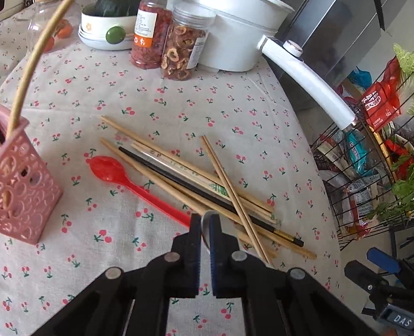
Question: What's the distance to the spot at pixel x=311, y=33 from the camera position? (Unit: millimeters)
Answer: 353

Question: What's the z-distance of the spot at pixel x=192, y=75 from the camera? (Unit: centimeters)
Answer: 29.7

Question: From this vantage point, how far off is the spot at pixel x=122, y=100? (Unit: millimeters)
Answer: 223

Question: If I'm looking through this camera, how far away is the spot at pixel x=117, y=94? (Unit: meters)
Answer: 0.225

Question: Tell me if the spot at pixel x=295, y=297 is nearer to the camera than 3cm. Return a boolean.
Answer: False

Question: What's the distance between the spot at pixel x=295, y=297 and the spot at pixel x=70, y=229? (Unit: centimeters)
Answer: 18.1

